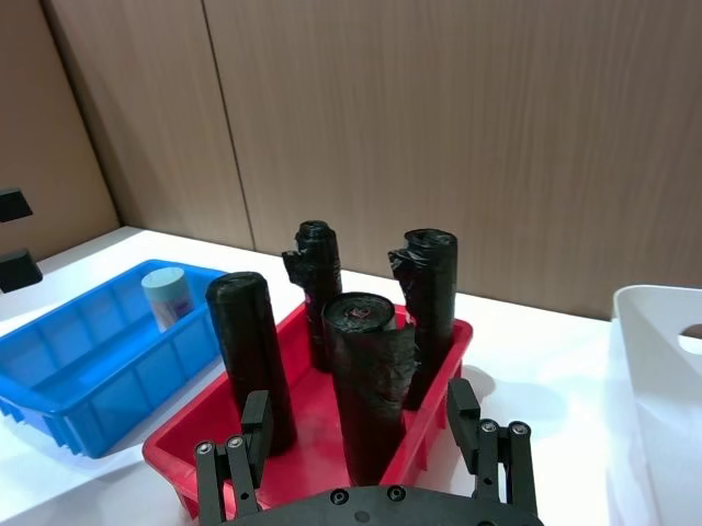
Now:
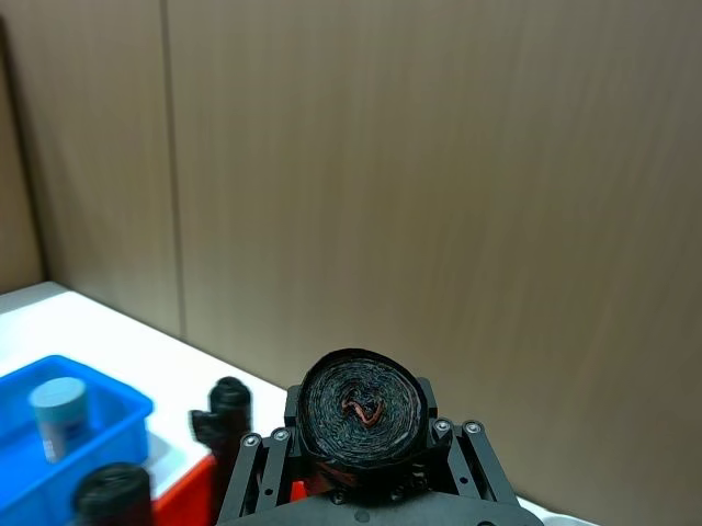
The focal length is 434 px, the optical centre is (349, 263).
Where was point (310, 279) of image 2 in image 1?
[367, 155]
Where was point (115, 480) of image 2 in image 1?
[238, 280]
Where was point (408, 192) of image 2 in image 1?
[451, 35]
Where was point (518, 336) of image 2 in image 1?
[578, 156]
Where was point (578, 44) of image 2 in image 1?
out of view
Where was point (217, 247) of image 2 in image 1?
[273, 148]
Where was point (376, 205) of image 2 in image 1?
[421, 59]
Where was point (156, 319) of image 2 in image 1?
[227, 237]
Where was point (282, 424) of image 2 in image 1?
hidden
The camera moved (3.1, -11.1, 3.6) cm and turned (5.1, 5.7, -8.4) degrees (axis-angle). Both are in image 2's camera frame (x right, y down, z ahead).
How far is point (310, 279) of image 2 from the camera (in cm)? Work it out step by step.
Same point in image 1: (367, 155)
Lens distortion: small
Without the rotation = (367, 155) rotated by (-5.1, -5.7, 8.4) degrees = (336, 196)
Parallax in y = 196 − 279 = -83 px
Pixels from centre = 196 − 263 = -67 px
Depth = (focal length × move down − pixels from centre × move ahead) / parallax = (434 × (-11.1) − (-67) × 3.6) / (-83) = (-4817.4 − (-241.2)) / (-83) = -4576.2 / (-83) = 55.1 cm
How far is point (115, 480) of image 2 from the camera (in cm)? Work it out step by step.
Same point in image 1: (238, 280)
Lens distortion: small
Without the rotation = (238, 280) rotated by (-5.1, -5.7, 8.4) degrees = (186, 300)
Parallax in y = 300 − 480 = -180 px
Pixels from centre = 300 − 263 = 37 px
Depth = (focal length × move down − pixels from centre × move ahead) / parallax = (434 × (-11.1) − 37 × 3.6) / (-180) = (-4817.4 − 133.2) / (-180) = -4950.6 / (-180) = 27.5 cm
